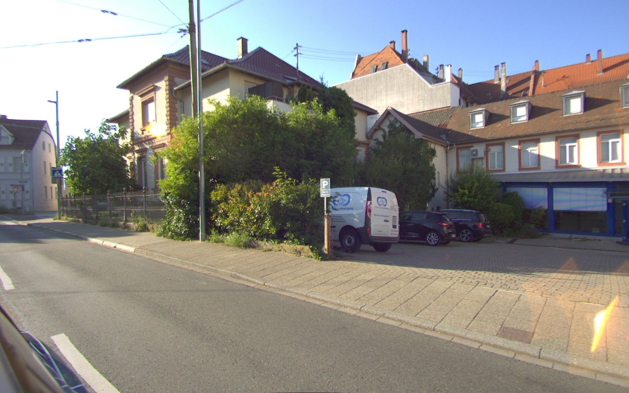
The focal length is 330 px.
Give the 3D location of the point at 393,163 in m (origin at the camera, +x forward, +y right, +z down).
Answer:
(19.64, 5.06, -1.87)

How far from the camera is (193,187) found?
10.1m

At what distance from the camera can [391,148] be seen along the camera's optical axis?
19.5 metres

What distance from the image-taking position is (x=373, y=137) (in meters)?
24.8

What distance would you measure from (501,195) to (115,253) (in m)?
22.4

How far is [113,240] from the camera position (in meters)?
11.6

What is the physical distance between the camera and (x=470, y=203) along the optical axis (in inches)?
825

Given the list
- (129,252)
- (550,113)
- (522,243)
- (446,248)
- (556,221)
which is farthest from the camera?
(550,113)

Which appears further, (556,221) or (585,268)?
(556,221)

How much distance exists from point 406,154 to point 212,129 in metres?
13.7

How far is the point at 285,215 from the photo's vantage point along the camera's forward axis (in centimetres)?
833

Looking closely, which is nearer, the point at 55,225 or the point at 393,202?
the point at 393,202

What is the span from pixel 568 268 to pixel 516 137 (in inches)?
749

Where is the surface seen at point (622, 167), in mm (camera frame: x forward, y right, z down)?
(19782, 18954, -1630)

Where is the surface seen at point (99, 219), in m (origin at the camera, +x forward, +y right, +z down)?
(16.54, -10.65, 1.19)

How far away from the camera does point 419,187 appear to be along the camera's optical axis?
793 inches

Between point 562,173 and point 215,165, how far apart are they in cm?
2271

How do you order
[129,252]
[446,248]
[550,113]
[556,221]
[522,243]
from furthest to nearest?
[550,113], [556,221], [522,243], [446,248], [129,252]

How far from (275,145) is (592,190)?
1792 cm

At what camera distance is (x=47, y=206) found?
49.3 metres

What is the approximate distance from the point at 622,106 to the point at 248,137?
23.9 meters

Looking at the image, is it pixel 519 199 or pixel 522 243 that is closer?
pixel 522 243

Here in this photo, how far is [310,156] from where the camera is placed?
12617mm
